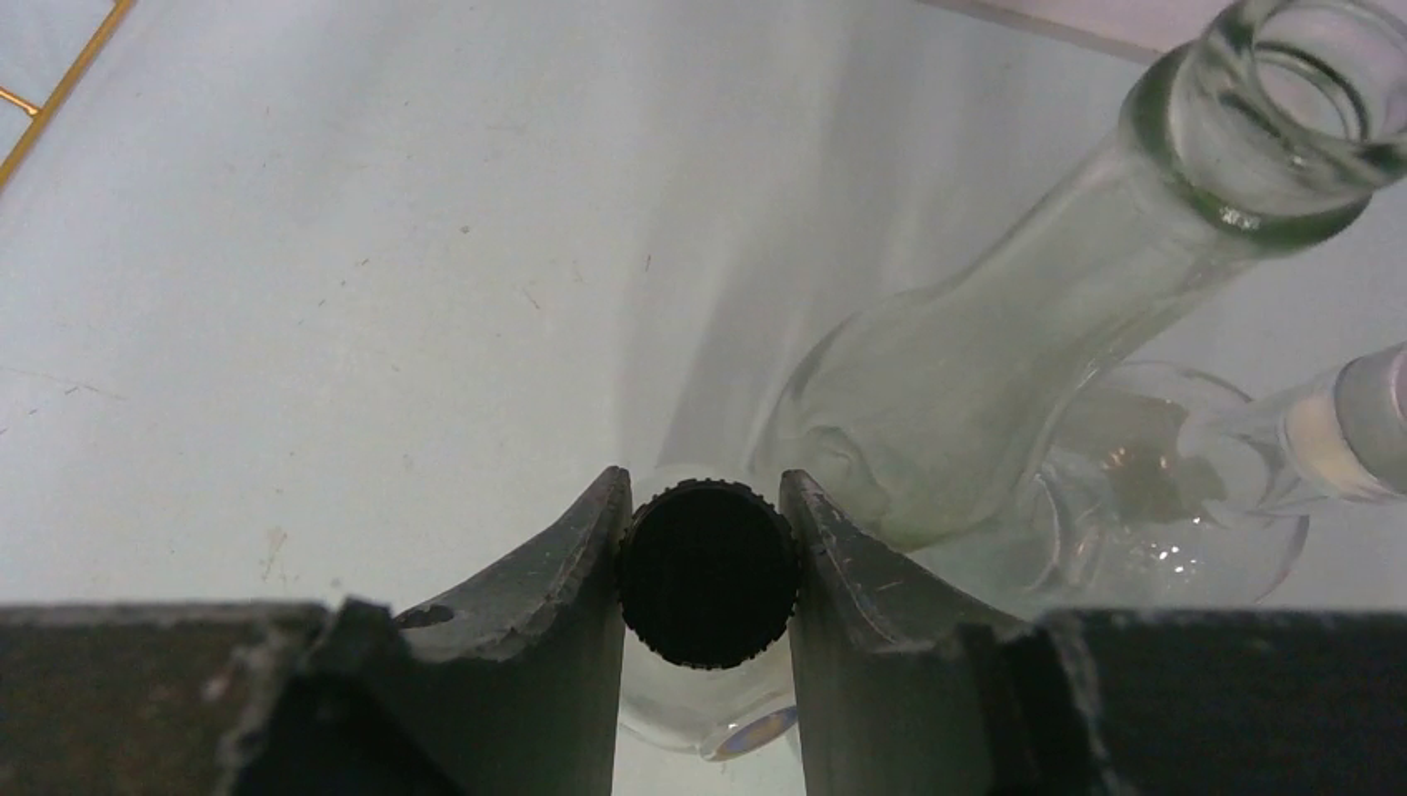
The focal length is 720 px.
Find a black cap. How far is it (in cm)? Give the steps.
Pixel: (710, 563)
Opposite edges: (709, 481), (709, 667)
Span in pixels = 667 - 481 = 186 px
Real span ≈ 3.0 cm
Distance = focal length × real span / span in pixels = 720 × 3.0 / 186 = 11.6 cm
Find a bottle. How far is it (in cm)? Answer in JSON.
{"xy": [1243, 161], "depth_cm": 8.5}
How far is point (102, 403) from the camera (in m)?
0.360
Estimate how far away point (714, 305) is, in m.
0.394
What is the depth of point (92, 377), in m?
0.363
